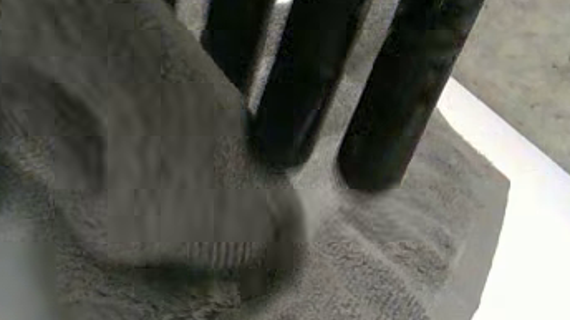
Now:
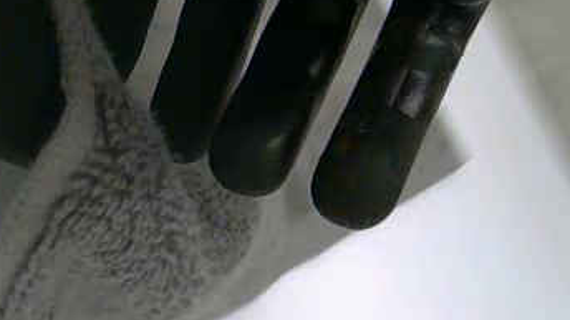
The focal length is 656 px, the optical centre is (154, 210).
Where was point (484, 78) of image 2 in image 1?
[566, 205]
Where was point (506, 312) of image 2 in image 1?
out of view
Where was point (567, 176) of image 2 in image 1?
out of view
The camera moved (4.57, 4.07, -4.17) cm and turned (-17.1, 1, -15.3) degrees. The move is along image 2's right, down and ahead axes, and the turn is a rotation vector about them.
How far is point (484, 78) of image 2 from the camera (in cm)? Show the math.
In image 1: (566, 205)
Lens distortion: small
Without the rotation = (566, 205) rotated by (17.1, -1, 15.3) degrees = (572, 118)
Shift in x = 572 - 484 = 88 px
Pixels from centre = 572 - 154 = 418 px
Depth = (focal length · move right - pixels from centre · move ahead) / shift = (656 · 4.57 - 418 · (-4.17)) / 88 = (2997.92 - (-1743.06)) / 88 = 4740.98 / 88 = 53.9 cm
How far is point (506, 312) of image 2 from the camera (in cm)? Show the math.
In image 1: out of view, so can't triangulate
Depth by eye ≈ 39.7 cm
